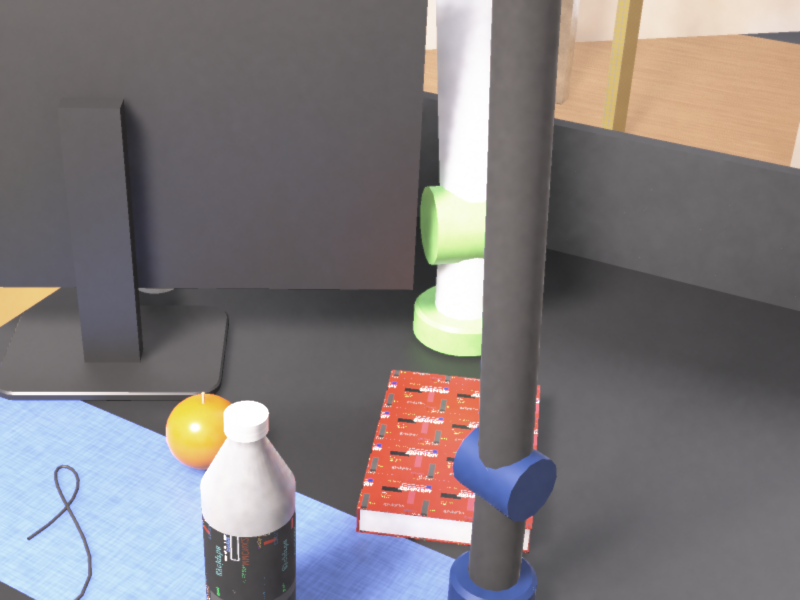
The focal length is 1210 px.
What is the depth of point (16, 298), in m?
2.174
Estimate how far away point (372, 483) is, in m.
1.037
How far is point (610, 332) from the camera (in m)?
1.321
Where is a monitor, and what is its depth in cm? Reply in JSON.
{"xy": [196, 174], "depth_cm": 114.3}
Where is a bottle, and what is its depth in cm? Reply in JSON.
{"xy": [249, 513], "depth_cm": 82.4}
